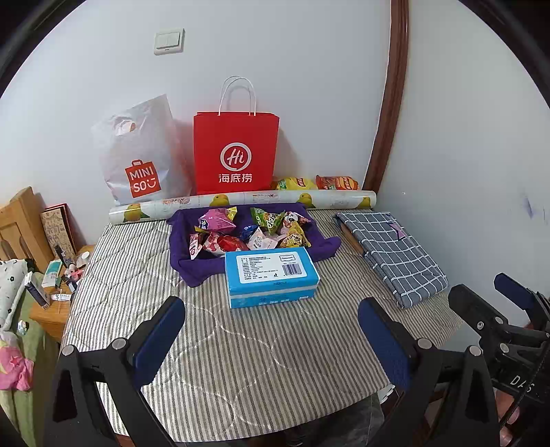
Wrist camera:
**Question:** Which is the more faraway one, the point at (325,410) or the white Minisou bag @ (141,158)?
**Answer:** The white Minisou bag @ (141,158)

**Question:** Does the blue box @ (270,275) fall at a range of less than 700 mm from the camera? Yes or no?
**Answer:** Yes

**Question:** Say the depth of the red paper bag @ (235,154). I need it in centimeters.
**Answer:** 53.4 cm

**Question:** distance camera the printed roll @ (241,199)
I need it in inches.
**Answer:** 22.2 in

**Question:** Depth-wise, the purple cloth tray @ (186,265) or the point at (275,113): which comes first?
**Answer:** The purple cloth tray @ (186,265)

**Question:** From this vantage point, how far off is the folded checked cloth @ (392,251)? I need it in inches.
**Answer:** 19.6 in

